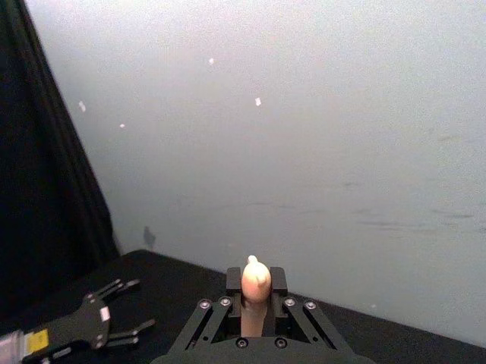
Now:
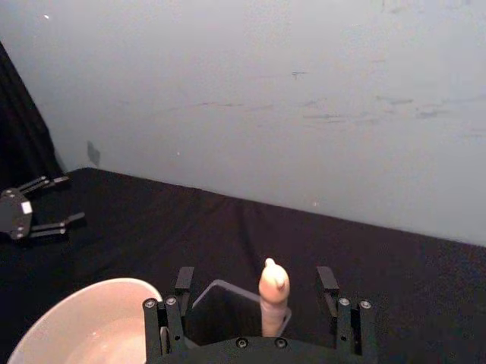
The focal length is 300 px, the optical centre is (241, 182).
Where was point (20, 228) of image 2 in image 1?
[99, 337]
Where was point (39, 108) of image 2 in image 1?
[104, 194]
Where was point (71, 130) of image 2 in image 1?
[131, 216]
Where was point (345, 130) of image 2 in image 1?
[401, 237]
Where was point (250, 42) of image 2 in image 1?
[303, 155]
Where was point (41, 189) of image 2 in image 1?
[115, 292]
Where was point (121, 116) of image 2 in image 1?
[177, 207]
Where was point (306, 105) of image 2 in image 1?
[359, 212]
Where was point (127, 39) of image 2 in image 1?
[189, 146]
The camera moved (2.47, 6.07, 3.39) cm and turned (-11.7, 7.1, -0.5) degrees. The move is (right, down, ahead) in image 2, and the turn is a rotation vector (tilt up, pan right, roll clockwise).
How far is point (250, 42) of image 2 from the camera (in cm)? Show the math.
In image 1: (303, 155)
Lens distortion: small
Without the rotation = (303, 155) rotated by (11.7, -7.1, 0.5) degrees = (267, 93)
Shift in y = 93 - 42 = 51 px
Pixels from centre = 93 - 182 = -89 px
Depth = (focal length * move down - pixels from centre * move ahead) / shift = (300 * 6.07 - (-89) * 3.39) / 51 = (1821 - (-301.71)) / 51 = 2122.71 / 51 = 41.6 cm
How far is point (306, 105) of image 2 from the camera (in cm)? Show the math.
In image 1: (359, 212)
Lens distortion: small
Without the rotation = (359, 212) rotated by (11.7, -7.1, 0.5) degrees = (318, 151)
Shift in y = 151 - 105 = 46 px
Pixels from centre = 151 - 182 = -31 px
Depth = (focal length * move down - pixels from centre * move ahead) / shift = (300 * 6.07 - (-31) * 3.39) / 46 = (1821 - (-105.09)) / 46 = 1926.09 / 46 = 41.9 cm
